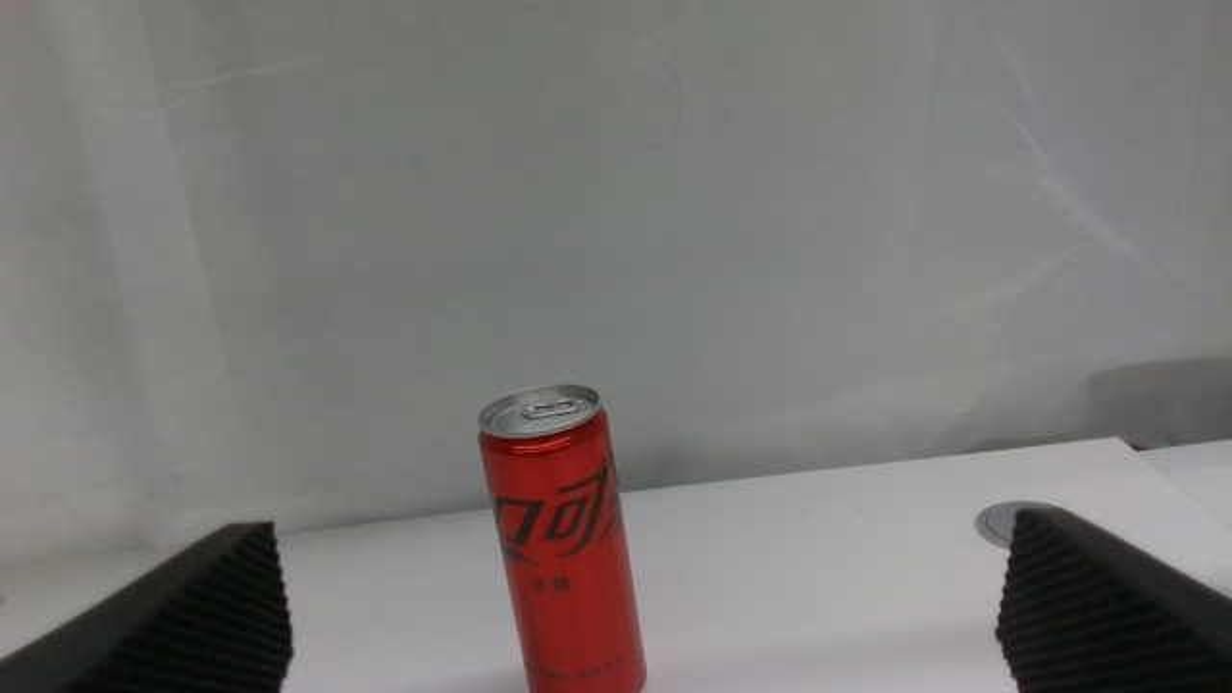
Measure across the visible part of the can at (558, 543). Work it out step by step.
Physical span ≈ 5.3 cm
Opposite edges: (503, 552), (625, 534)
Span in the image = √((625 - 503)² + (552 - 534)²) = 123 px
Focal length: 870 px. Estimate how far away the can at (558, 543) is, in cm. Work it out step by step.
Distance from the camera = focal length · physical span / span in the image = 870 · 5.3 / 123 = 37.5 cm
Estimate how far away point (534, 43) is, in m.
0.538
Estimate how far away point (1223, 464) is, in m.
0.558
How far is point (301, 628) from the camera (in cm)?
50.4
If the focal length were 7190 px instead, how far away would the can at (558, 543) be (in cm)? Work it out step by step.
Distance from the camera = focal length · physical span / span in the image = 7190 · 5.3 / 123 = 309.8 cm
